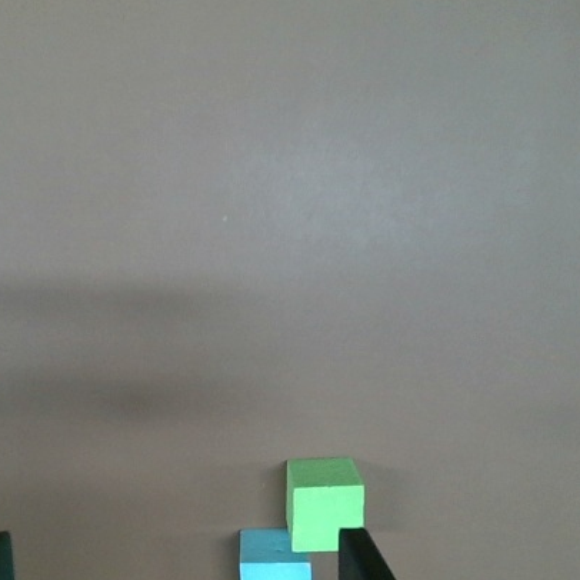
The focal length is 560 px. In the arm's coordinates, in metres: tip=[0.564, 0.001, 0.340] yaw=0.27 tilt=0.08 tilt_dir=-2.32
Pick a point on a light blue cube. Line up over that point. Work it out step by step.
Light blue cube: pixel (275, 575)
Spot straight below the gripper: (224, 341)
Gap right in the image ~ 0.045 m
Gap up in the image ~ -0.197 m
Image right, in the arm's axes = (cos(yaw), sin(yaw)) = (cos(0.27), sin(0.27)) = (0.964, 0.267)
Image up, in the arm's axes = (-sin(yaw), cos(yaw)) = (-0.267, 0.964)
Move = gap right * image right + gap up * image up = 0.045 * (0.964, 0.267) + (-0.197) * (-0.267, 0.964) = (0.096, -0.178) m
Goal = tip + move = (0.564, 0.001) + (0.096, -0.178) = (0.660, -0.177) m
Length of the move = sqrt(0.096**2 + (-0.178)**2) = 0.202 m
Already lined up (within 0.02 m)? 0.202 >= 0.02, so no
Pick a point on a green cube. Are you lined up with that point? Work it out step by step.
Green cube: pixel (326, 489)
Spot straight below the gripper: (224, 341)
Gap right in the image ~ 0.087 m
Gap up in the image ~ -0.116 m
Image right, in the arm's axes = (cos(yaw), sin(yaw)) = (cos(0.27), sin(0.27)) = (0.964, 0.267)
Image up, in the arm's axes = (-sin(yaw), cos(yaw)) = (-0.267, 0.964)
Move = gap right * image right + gap up * image up = 0.087 * (0.964, 0.267) + (-0.116) * (-0.267, 0.964) = (0.115, -0.089) m
Goal = tip + move = (0.564, 0.001) + (0.115, -0.089) = (0.679, -0.088) m
Length of the move = sqrt(0.115**2 + (-0.089)**2) = 0.145 m
Lined up (within 0.02 m)? 0.145 >= 0.02, so no
